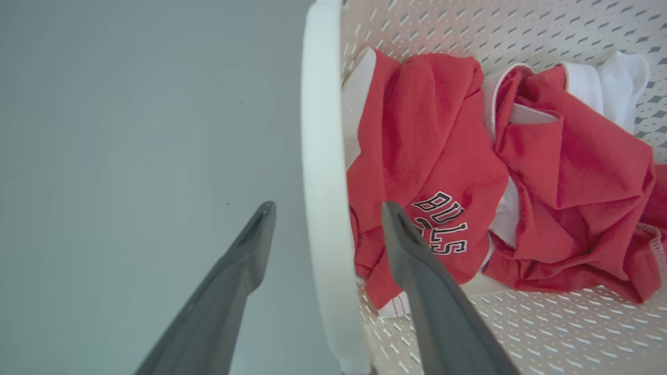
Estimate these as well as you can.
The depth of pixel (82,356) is 7.6in.
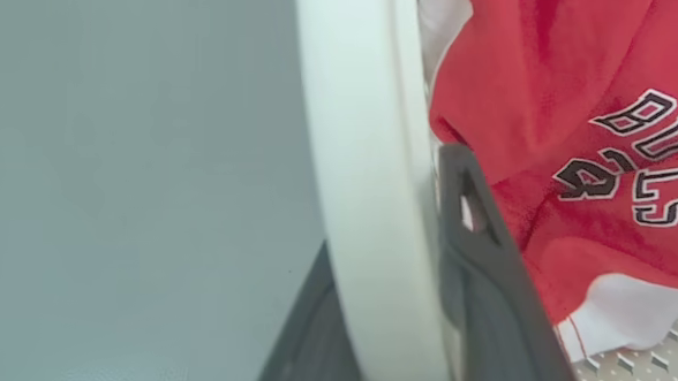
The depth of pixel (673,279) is 6.3in.
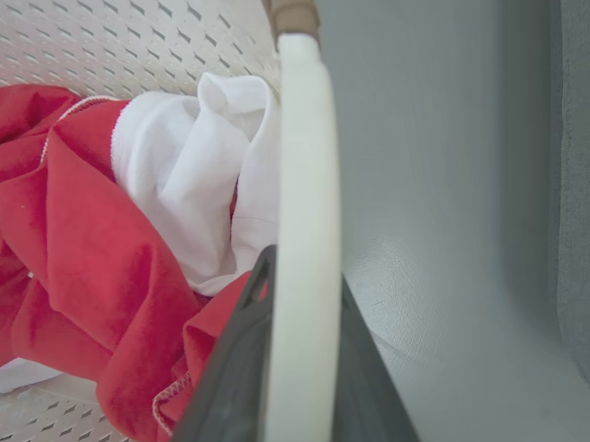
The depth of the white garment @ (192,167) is 6.0in.
